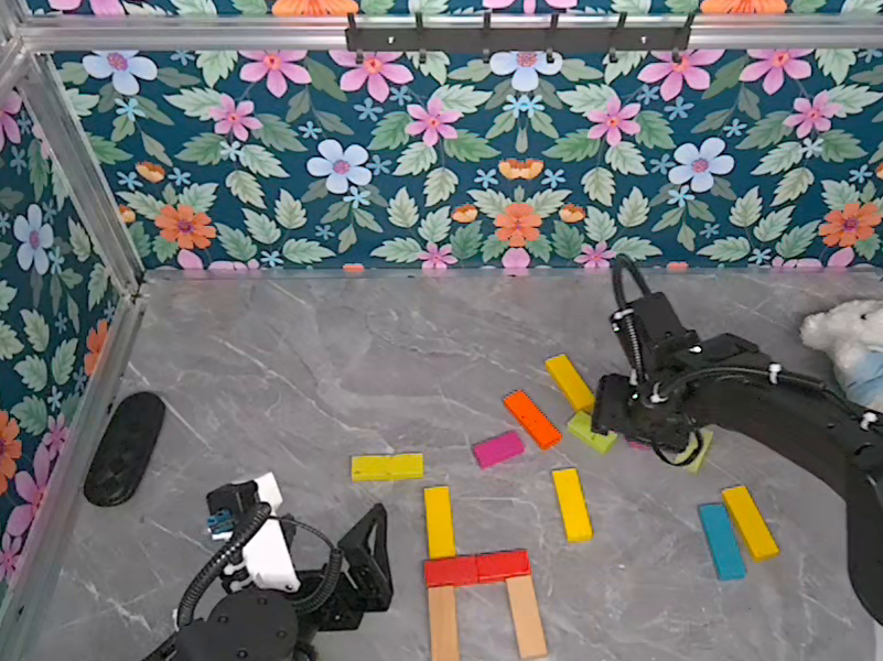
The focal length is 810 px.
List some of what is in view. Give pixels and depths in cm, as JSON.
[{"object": "horizontal aluminium frame bar", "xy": [31, 32], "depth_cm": 95.1}, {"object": "black oval case", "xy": [128, 442], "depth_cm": 100.6}, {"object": "black hook rail", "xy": [555, 38], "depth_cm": 93.8}, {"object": "teal blue block", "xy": [729, 559], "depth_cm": 94.0}, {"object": "yellow flat block", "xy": [409, 466], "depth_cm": 101.0}, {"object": "long orange block", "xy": [517, 402], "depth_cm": 107.4}]
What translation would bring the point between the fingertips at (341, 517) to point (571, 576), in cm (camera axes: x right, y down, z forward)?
22.9, 11.2, 21.1
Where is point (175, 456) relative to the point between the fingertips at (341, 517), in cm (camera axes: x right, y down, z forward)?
-26.3, -1.1, 31.5
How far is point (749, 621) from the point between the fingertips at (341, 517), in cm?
48.1
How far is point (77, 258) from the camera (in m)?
1.140
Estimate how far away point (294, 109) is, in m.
1.050
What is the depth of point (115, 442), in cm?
101.4
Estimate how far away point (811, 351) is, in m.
1.094
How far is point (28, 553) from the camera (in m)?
0.998
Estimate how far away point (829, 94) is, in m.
1.035
